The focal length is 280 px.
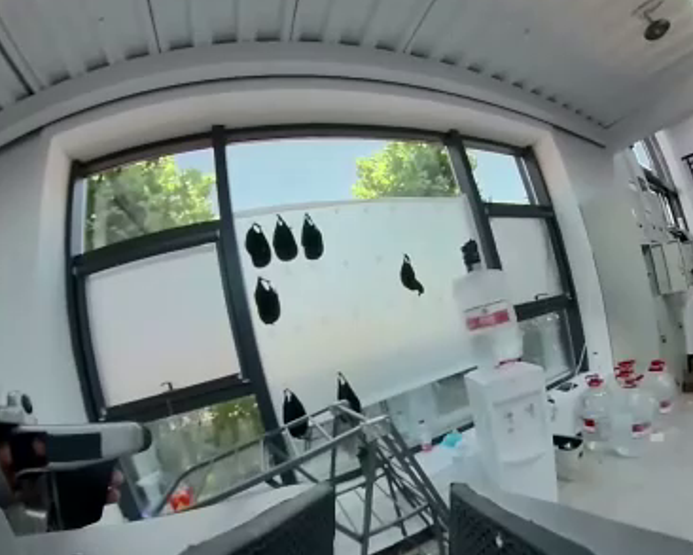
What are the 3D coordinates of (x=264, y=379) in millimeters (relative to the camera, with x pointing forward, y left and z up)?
(1372, 427, -499)

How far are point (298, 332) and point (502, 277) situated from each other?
3.599 ft

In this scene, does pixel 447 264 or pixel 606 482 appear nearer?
pixel 606 482

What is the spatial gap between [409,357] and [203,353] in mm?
1186

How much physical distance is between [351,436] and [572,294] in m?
2.445

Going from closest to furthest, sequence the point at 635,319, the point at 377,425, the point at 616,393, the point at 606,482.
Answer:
the point at 377,425 → the point at 606,482 → the point at 616,393 → the point at 635,319

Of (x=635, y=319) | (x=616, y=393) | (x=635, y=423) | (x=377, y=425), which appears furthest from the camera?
(x=635, y=319)

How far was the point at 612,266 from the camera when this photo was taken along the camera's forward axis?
1768 millimetres

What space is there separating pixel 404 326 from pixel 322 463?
37.85 inches

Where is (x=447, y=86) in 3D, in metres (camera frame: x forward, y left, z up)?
(1.862, -0.658, 1.387)

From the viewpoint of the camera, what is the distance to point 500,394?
1.028m

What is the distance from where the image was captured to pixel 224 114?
164.8 centimetres

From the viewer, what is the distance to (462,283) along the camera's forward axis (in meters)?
1.246

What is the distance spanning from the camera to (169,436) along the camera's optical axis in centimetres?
127.3

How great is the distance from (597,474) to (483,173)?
2.409 meters

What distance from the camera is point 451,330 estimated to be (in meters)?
1.806

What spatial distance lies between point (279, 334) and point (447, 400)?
45.31 inches

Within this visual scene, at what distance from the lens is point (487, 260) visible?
197.9 centimetres

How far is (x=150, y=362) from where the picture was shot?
52.51 inches

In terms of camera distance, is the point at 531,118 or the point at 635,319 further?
the point at 531,118

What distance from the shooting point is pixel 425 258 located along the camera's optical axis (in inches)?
74.58

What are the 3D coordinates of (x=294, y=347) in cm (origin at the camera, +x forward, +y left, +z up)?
(155.3, 29.4, -37.8)

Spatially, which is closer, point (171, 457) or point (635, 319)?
point (171, 457)
